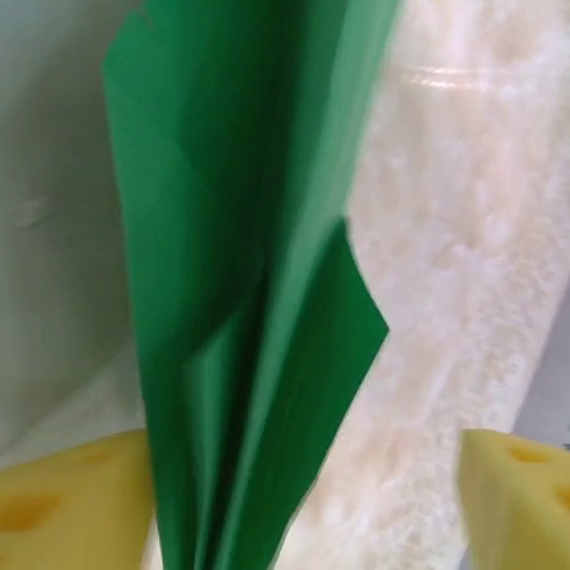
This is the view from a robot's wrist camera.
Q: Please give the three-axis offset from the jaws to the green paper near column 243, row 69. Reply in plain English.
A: The move that takes the tool tip to the green paper, in its own frame, is 0.012 m left, 0.062 m up and 0.029 m forward.
